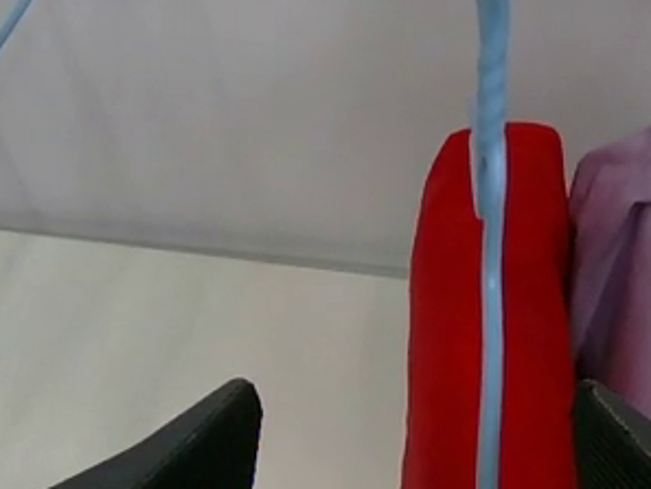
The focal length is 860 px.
Q: depth check: the point at x=163, y=476 vs the point at x=250, y=148, which is farther
A: point at x=250, y=148
Q: Out of the point at x=325, y=459 and the point at x=529, y=229, which is closer in?
A: point at x=529, y=229
Q: How far are the point at x=529, y=229 and the point at x=172, y=178 from each other, in centimeters? A rough figure will do. Just the number.
A: 40
Q: Determine whether the point at x=172, y=178 is located at a distance greater than 38 centimeters from the camera.
A: yes
Q: What depth would a depth sensor at the camera report for the point at x=47, y=389, in centimeters? A rough figure will do. Just the number.
A: 67
Q: Depth of the point at x=632, y=266 from the viewer, in centimeters? A rough figure will do. Just the number.
A: 35
Q: If I drew a straight line from the point at x=163, y=476 to the point at x=325, y=459, how long would it be, in centimeters? A rough figure will do. Just the number.
A: 51
Q: How far is the point at x=632, y=266 to the point at x=250, y=148, in centimeters? A rough figure will do. Just the number.
A: 35
